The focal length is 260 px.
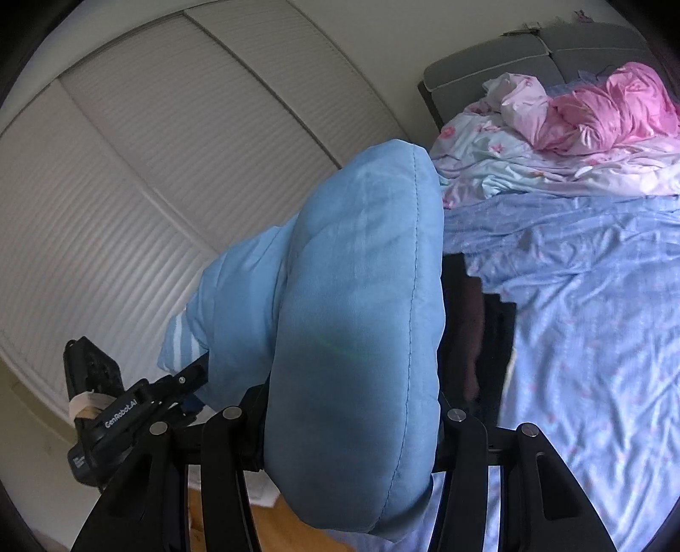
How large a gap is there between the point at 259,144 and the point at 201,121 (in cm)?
32.5

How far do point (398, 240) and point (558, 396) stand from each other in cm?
39.9

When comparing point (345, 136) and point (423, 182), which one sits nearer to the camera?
point (423, 182)

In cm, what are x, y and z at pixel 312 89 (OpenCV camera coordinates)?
(-20.1, -126.5, 126.6)

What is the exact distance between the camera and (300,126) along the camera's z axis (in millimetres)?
1239

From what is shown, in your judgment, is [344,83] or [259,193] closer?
[259,193]

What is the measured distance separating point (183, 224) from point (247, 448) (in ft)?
3.471

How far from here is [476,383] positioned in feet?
1.007

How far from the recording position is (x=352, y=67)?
150.0 centimetres

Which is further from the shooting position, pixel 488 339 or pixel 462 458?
pixel 488 339

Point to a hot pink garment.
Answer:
(612, 106)

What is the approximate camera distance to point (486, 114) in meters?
0.818

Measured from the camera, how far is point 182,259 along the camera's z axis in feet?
2.862

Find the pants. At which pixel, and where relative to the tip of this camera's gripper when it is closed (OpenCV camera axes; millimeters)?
[357,305], offset (3, -32, -49)

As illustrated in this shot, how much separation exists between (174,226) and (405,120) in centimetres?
189.1

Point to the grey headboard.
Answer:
(488,59)

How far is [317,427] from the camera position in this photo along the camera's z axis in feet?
0.241

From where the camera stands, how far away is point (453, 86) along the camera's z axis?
1.132 metres

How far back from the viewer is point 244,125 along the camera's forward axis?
1.027m

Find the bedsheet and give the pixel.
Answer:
(595, 340)

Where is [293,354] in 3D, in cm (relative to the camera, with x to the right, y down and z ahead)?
(-1.7, 2.1, 8.6)
